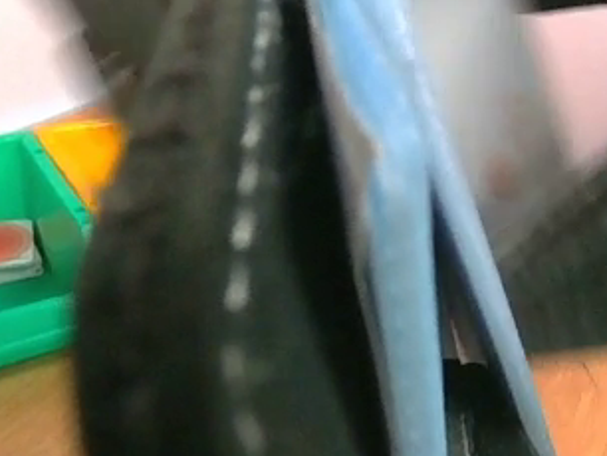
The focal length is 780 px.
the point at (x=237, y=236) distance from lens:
59 mm
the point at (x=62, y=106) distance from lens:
837 mm
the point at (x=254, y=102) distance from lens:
65 mm
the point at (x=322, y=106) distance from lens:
71 mm
